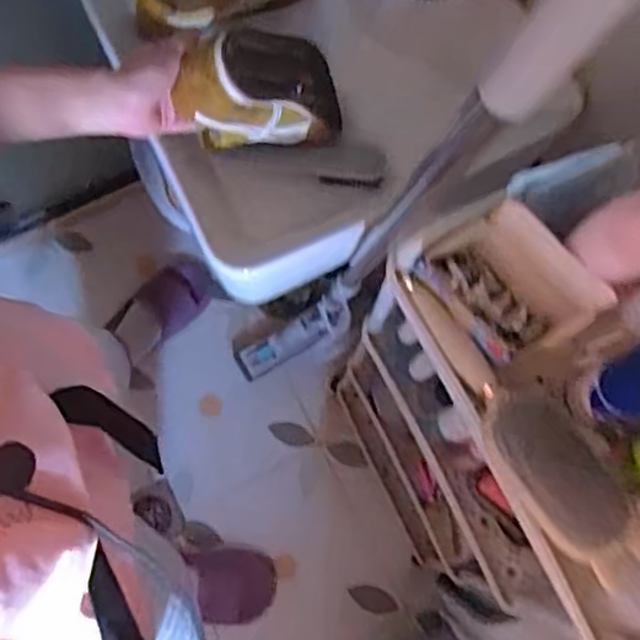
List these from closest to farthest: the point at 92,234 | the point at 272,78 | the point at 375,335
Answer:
the point at 272,78
the point at 375,335
the point at 92,234

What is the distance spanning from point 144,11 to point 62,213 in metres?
0.613

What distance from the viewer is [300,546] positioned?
1.216 metres

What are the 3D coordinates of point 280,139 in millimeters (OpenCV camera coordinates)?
(-37, -158, 611)

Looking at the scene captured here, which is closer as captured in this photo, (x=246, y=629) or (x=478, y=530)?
(x=478, y=530)

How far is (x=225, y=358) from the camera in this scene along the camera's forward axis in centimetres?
122.8

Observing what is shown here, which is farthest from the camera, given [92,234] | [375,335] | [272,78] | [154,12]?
[92,234]

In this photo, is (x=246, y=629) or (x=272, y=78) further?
(x=246, y=629)

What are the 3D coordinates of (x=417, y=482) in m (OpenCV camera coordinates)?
(0.111, 0.192, 0.934)

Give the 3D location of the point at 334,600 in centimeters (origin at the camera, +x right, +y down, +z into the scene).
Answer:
(1.3, 42.2, 118.3)

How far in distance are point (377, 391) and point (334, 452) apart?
0.293 meters

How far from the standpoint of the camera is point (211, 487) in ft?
4.085

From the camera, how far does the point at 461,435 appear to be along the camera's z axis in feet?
2.297

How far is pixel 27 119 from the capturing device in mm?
441

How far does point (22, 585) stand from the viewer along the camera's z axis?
12.90 inches

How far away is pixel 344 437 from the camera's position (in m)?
1.173

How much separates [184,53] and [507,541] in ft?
1.801

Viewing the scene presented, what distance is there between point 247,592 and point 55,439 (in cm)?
80.7

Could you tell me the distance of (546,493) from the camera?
51.2 cm

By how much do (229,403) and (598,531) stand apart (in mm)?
785

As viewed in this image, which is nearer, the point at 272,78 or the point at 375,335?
the point at 272,78

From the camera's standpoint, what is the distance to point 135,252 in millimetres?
1181

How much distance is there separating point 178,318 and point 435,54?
2.169 ft
